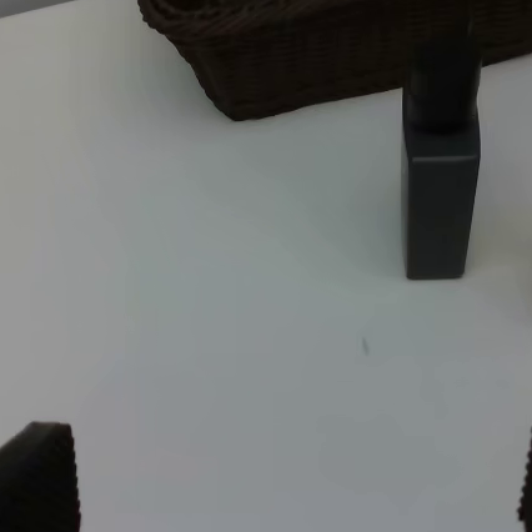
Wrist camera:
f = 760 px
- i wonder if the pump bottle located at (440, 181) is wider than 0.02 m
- Yes
